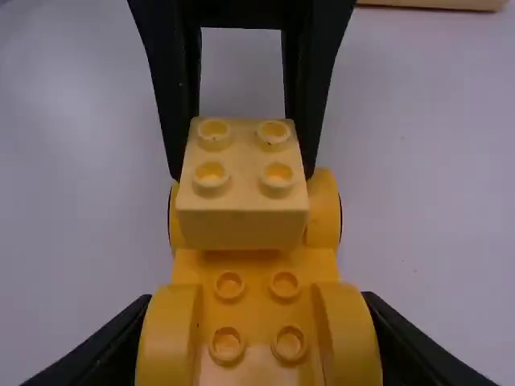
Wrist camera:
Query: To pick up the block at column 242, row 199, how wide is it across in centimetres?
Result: The block at column 242, row 199 has a width of 3.4 centimeters.
